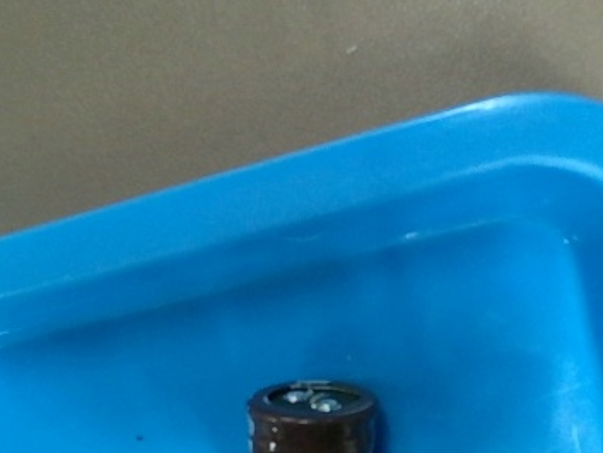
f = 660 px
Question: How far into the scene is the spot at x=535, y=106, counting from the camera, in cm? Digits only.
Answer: 11.8

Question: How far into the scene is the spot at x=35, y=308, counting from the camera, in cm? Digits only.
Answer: 15.5

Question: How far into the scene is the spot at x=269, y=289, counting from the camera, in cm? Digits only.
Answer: 16.1

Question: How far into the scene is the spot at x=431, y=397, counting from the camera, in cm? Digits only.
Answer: 15.4

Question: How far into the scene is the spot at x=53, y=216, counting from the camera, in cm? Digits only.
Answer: 17.8

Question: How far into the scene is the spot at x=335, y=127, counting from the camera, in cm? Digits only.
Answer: 16.0

